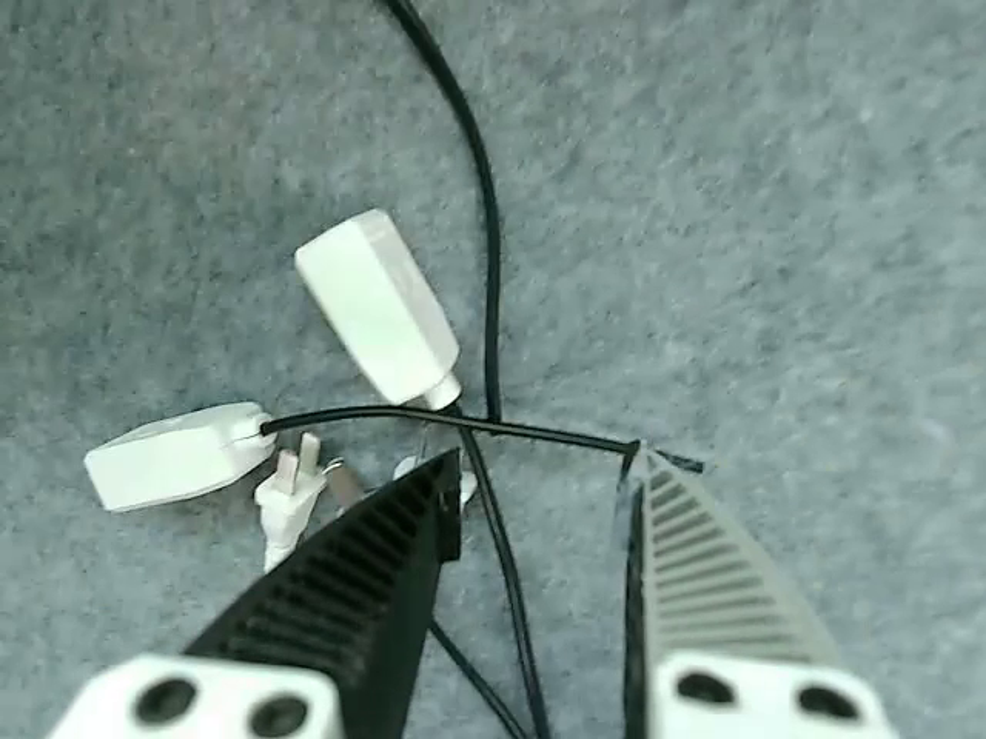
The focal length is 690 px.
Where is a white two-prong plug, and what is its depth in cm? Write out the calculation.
Position in the image: (285, 496)
Edge pixels: (266, 538), (316, 437)
Size in pixels = √((316 - 266)² + (538 - 437)²) = 113 px
Real size ≈ 3.5 cm
Depth = focal length · real size / size in pixels = 690 · 3.5 / 113 = 21.4 cm
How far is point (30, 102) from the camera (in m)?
0.211
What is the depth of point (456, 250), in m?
0.198
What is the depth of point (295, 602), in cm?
9.1
